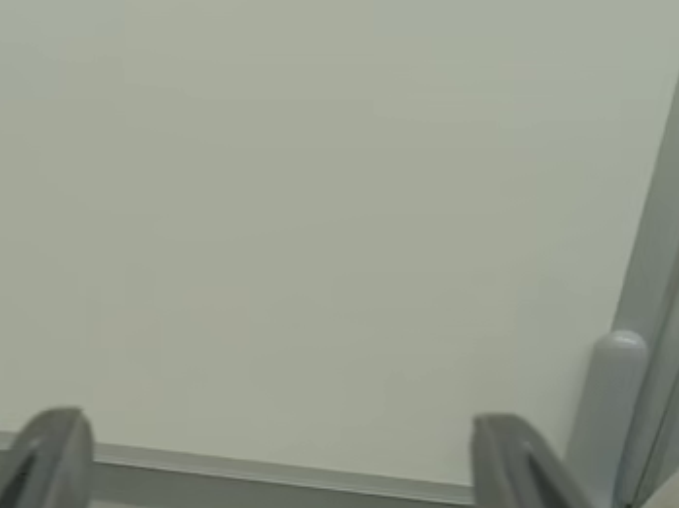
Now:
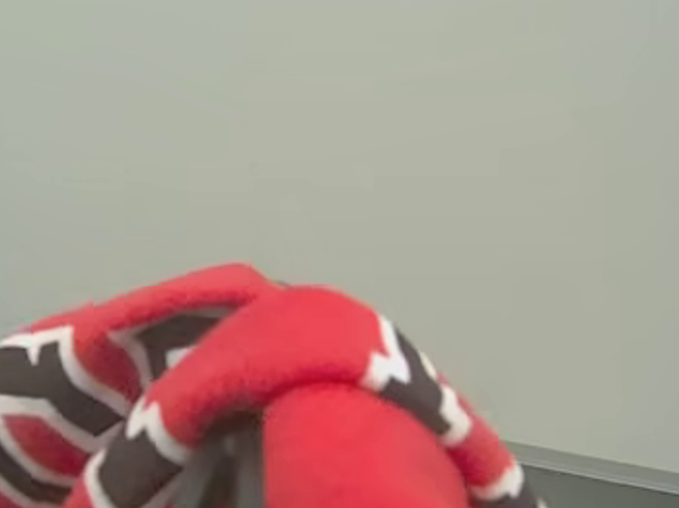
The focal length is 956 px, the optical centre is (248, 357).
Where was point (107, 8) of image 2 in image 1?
out of view
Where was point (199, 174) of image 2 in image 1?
out of view
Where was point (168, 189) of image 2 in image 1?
out of view
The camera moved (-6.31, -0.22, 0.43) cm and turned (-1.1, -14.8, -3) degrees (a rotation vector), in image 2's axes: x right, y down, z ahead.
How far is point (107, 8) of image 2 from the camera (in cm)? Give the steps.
Same point in image 1: out of view, so can't triangulate
Depth ≈ 71.5 cm
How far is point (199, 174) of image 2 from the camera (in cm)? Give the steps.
Same point in image 1: out of view, so can't triangulate
Depth ≈ 75.7 cm
